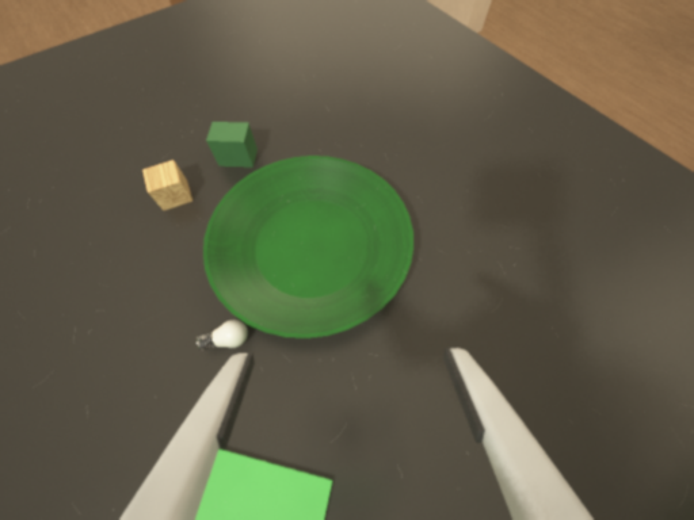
1. What's the camera depth reading for the bulb seen at column 224, row 336? A rough figure will do.
24 centimeters
2. Let me know whether the plate seen at column 308, row 247 is farther from the camera than 20 centimeters.
Yes
3. Pick the farther one: the spot at column 663, row 457 or the block seen at column 167, row 184.
The block seen at column 167, row 184
